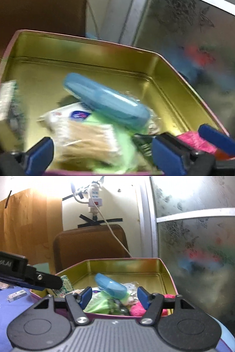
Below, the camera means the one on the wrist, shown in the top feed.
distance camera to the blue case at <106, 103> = 30 cm
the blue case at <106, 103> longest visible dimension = 14 cm
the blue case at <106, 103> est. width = 4 cm
